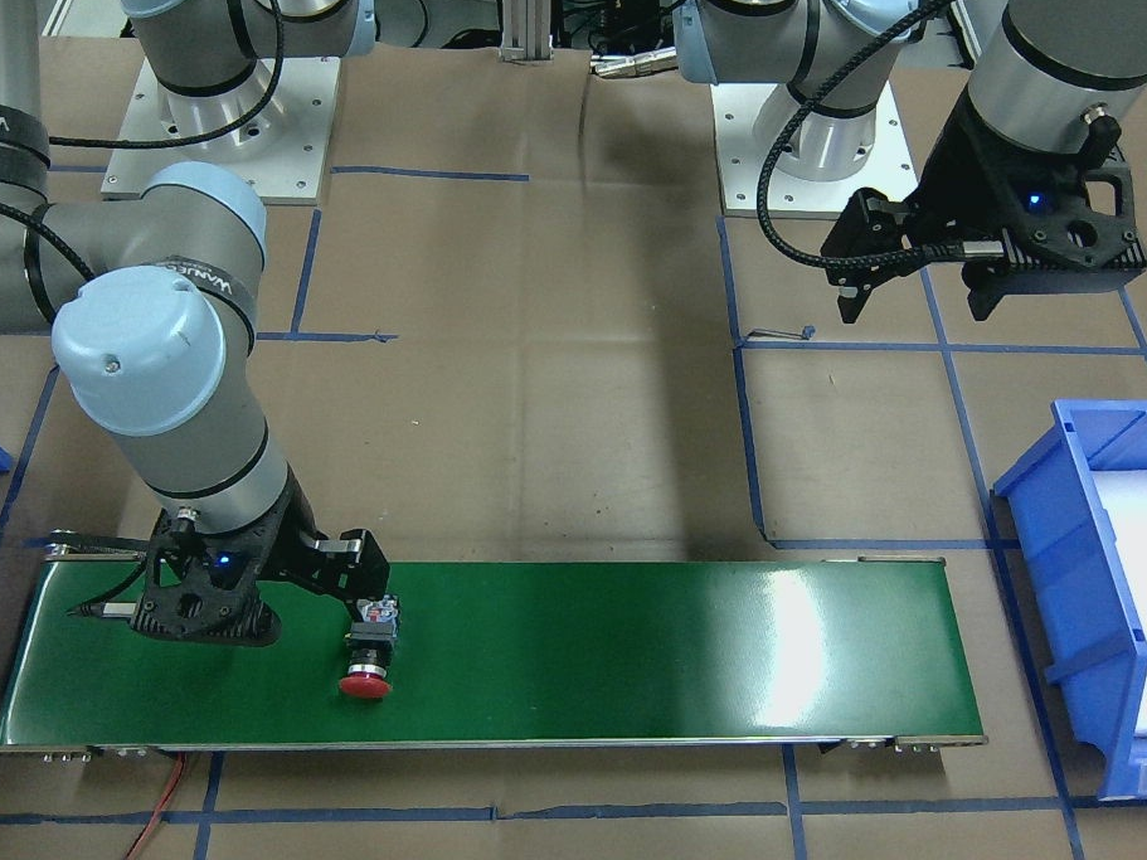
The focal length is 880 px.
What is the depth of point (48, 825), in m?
0.71
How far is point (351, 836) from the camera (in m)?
0.72
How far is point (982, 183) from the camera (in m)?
0.46
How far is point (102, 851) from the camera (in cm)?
70.5
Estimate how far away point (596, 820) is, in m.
0.74
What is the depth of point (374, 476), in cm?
88.7
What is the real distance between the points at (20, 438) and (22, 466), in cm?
3.5
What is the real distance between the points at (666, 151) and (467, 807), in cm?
79.1
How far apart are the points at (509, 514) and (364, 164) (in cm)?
50.5
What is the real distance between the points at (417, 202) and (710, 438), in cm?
46.2
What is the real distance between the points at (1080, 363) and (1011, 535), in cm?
25.1
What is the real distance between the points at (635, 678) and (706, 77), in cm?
64.6
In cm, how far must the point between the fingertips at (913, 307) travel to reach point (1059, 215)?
17.2
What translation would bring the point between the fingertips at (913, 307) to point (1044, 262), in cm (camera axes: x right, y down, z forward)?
-0.3, 0.0, -17.6
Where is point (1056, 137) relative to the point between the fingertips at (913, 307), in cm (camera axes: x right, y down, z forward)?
0.4, -6.0, -17.4
